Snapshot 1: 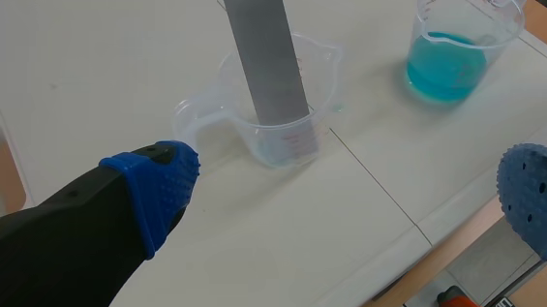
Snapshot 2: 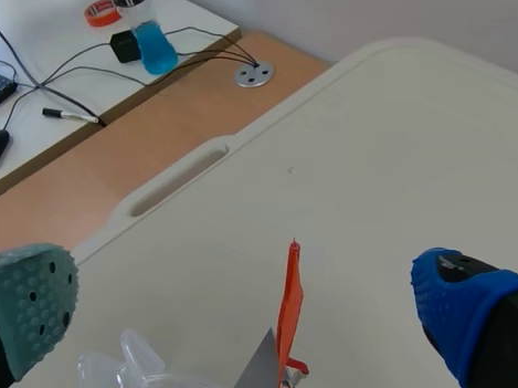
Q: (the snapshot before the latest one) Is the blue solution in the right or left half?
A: Right
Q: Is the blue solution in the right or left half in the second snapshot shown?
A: Left
